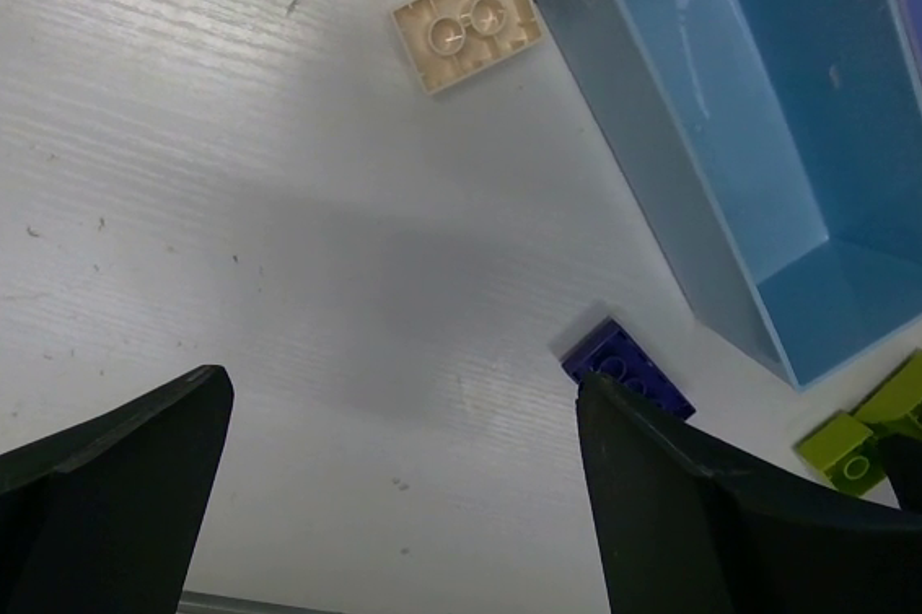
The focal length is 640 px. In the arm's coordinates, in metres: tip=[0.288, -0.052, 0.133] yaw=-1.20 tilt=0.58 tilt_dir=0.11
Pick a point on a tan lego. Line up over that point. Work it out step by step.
Tan lego: pixel (465, 23)
Where the gripper would land: (360, 260)
Error right in the image ≈ 0.037 m
Error up in the image ≈ 0.089 m
Image right, in the arm's axes = (cos(yaw), sin(yaw)) = (cos(-1.20), sin(-1.20)) = (0.362, -0.932)
Image up, in the arm's axes = (-sin(yaw), cos(yaw)) = (0.932, 0.362)
Move = error right × image right + error up × image up = 0.037 × (0.362, -0.932) + 0.089 × (0.932, 0.362) = (0.096, -0.002) m
New position = tip + move = (0.288, -0.052) + (0.096, -0.002) = (0.384, -0.054) m
Distance to move = √(0.096² + (-0.002)²) = 0.096 m
Lined up already (within 0.02 m)? 0.096 ≥ 0.02, so no
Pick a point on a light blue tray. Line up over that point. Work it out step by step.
Light blue tray: pixel (748, 129)
Where the gripper would land: (360, 260)
Error right in the image ≈ 0.162 m
Error up in the image ≈ 0.052 m
Image right, in the arm's axes = (cos(yaw), sin(yaw)) = (cos(-1.20), sin(-1.20)) = (0.362, -0.932)
Image up, in the arm's axes = (-sin(yaw), cos(yaw)) = (0.932, 0.362)
Move = error right × image right + error up × image up = 0.162 × (0.362, -0.932) + 0.052 × (0.932, 0.362) = (0.107, -0.132) m
New position = tip + move = (0.288, -0.052) + (0.107, -0.132) = (0.395, -0.184) m
Distance to move = √(0.107² + (-0.132)²) = 0.170 m
Lined up already (within 0.02 m)? 0.170 ≥ 0.02, so no
